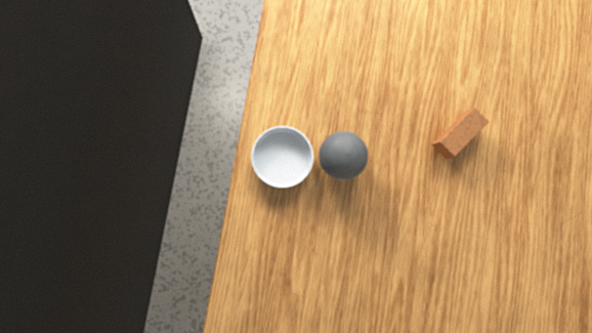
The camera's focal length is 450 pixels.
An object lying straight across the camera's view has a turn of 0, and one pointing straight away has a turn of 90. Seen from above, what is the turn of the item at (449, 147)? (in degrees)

Roughly 44 degrees

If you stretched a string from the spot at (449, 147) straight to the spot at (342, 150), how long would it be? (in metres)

Roughly 0.133m

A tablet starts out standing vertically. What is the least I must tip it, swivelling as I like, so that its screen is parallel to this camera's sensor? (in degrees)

Roughly 84 degrees

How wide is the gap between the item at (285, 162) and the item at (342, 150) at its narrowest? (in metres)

Roughly 0.007m

